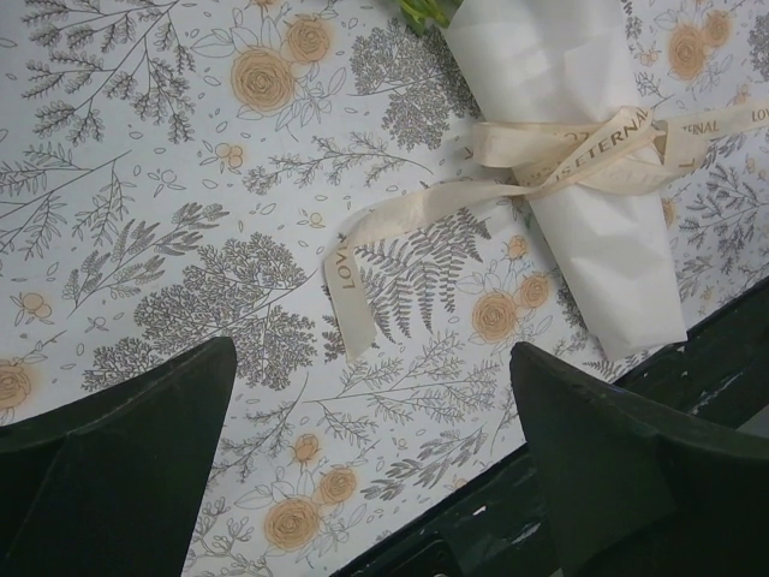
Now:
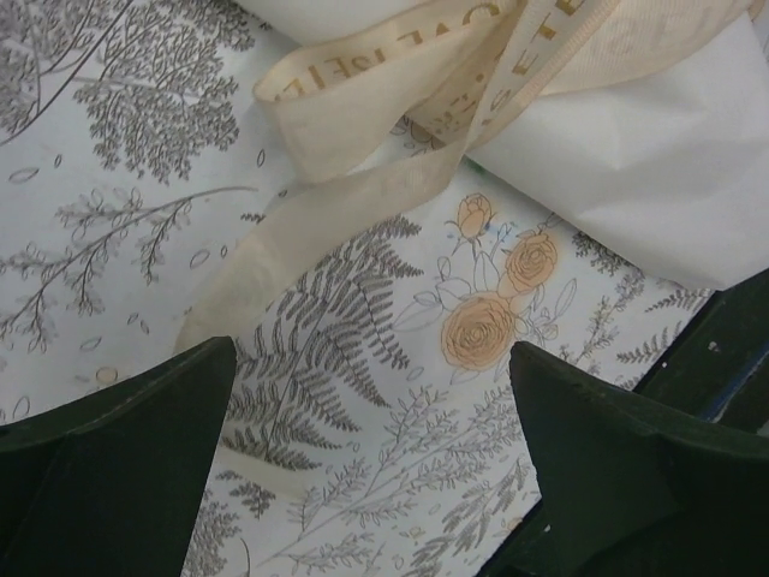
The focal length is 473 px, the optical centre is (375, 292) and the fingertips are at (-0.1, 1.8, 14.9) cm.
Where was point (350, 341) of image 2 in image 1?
[432, 277]
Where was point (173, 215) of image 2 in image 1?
[394, 163]
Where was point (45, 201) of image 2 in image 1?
[350, 125]
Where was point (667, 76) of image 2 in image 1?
[628, 199]
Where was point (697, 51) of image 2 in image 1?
[641, 195]
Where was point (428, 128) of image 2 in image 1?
[523, 181]
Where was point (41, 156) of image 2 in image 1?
[362, 108]
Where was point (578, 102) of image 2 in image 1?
[591, 195]
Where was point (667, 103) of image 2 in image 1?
[626, 213]
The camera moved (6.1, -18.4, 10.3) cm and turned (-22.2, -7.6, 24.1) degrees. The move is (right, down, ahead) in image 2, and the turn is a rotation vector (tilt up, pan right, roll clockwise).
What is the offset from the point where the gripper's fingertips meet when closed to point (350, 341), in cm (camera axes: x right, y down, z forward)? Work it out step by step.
In image 1: (432, 277)
Lens distortion: small
Corrected for the turn = (432, 277) rotated by (22.2, 7.6, -24.1) degrees = (451, 43)
Shift in y = 43 - 341 = -298 px
Pixels from centre = 43 - 292 = -249 px
Depth = (focal length * move down - pixels from centre * move ahead) / shift = (473 * (-18.4) - (-249) * 10.3) / (-298) = (-8703.2 - (-2564.7)) / (-298) = -6138.5 / (-298) = 20.6 cm
Right of the camera = (x - centre x) * depth / focal length = (350 - 375) * 20.6 / 473 = -1.1 cm
Down from the camera = (y - centre y) * depth / focal length = (341 - 292) * 20.6 / 473 = 2.1 cm
Offset = (right, down, depth) - fingertips = (-1.1, 2.1, 20.6) - (-0.1, 1.8, 14.9) = (-1.0, 0.3, 5.7) cm
Between the fingers? no
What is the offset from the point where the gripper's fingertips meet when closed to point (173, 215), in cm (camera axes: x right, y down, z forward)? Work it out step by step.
In image 1: (394, 163)
Lens distortion: small
Corrected for the turn = (394, 163) rotated by (22.2, 7.6, -24.1) degrees = (356, -76)
Shift in y = -76 - 215 = -291 px
Pixels from centre = -76 - 292 = -368 px
Depth = (focal length * move down - pixels from centre * move ahead) / shift = (473 * (-18.4) - (-368) * 10.3) / (-291) = (-8703.2 - (-3790.4)) / (-291) = -4912.8 / (-291) = 16.9 cm
Right of the camera = (x - centre x) * depth / focal length = (173 - 375) * 16.9 / 473 = -7.2 cm
Down from the camera = (y - centre y) * depth / focal length = (215 - 292) * 16.9 / 473 = -2.8 cm
Offset = (right, down, depth) - fingertips = (-7.2, -2.8, 16.9) - (-0.1, 1.8, 14.9) = (-7.1, -4.6, 2.0) cm
Between the fingers? no
